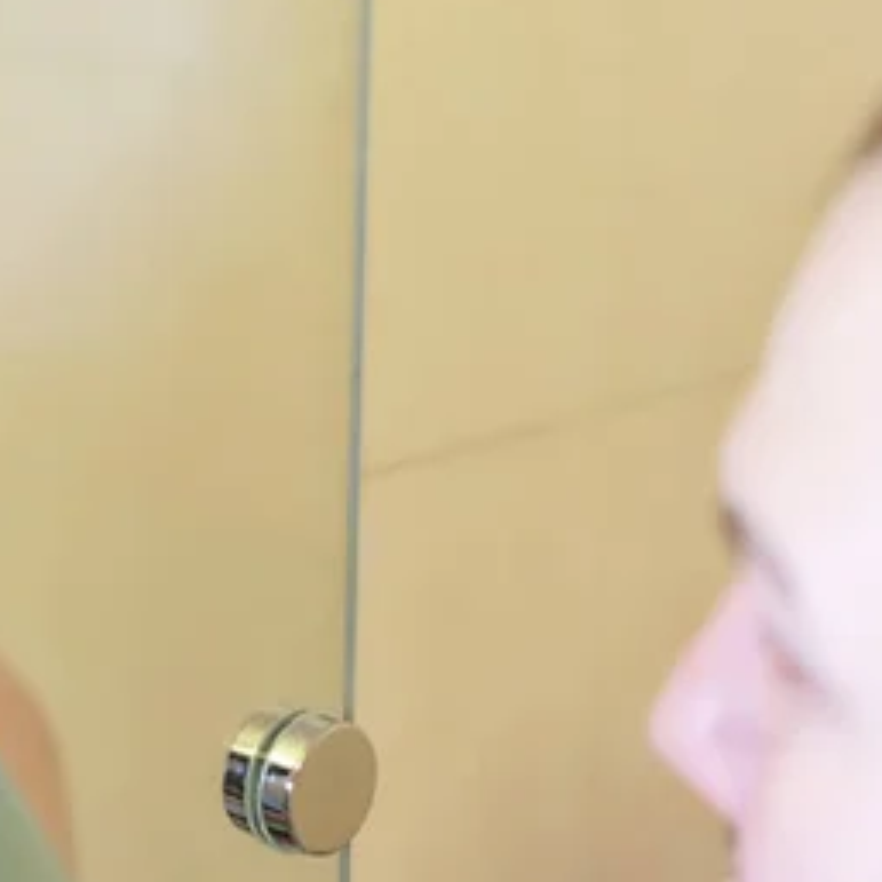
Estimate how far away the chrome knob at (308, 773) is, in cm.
70.3
